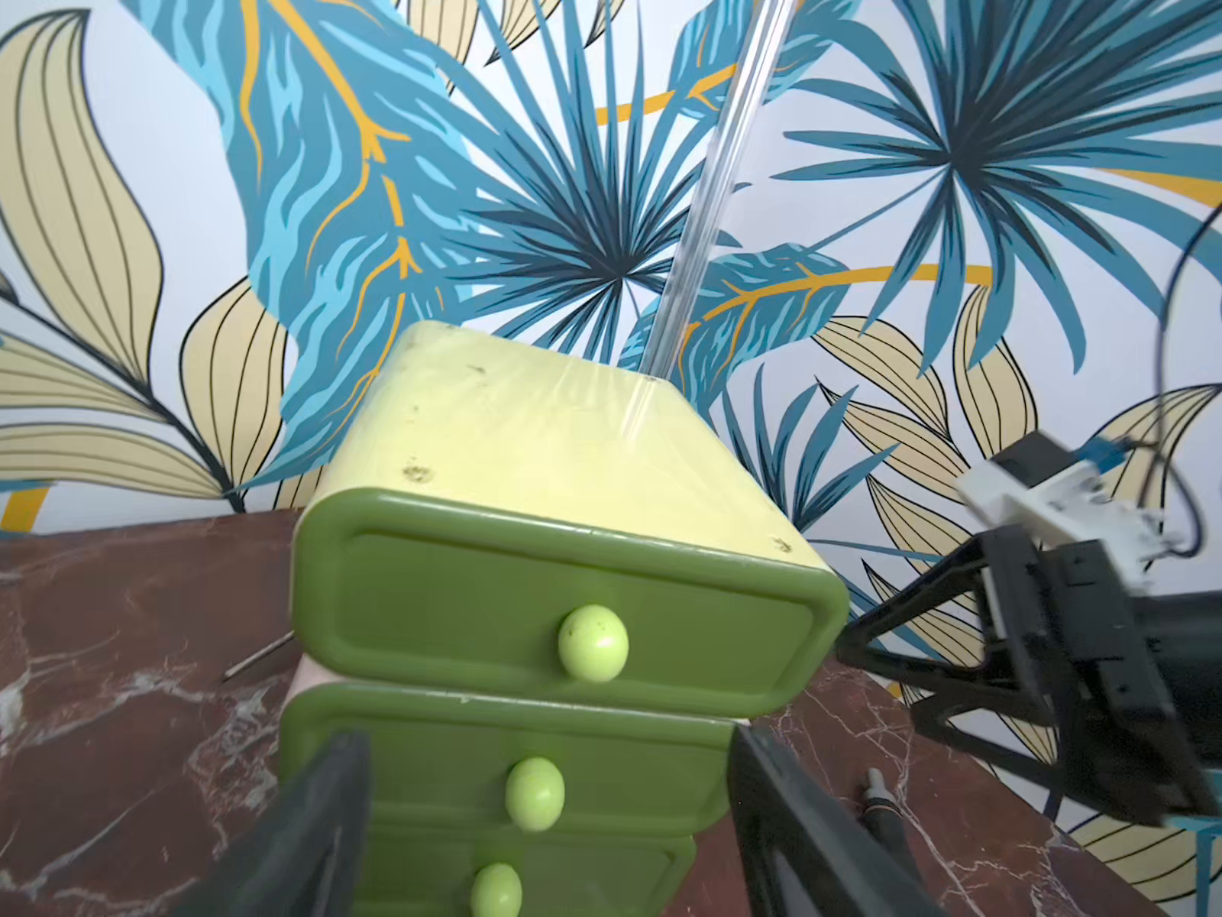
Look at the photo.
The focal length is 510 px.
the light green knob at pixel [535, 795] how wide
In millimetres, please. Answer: About 23 millimetres.
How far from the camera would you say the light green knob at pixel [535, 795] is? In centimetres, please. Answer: About 19.4 centimetres.
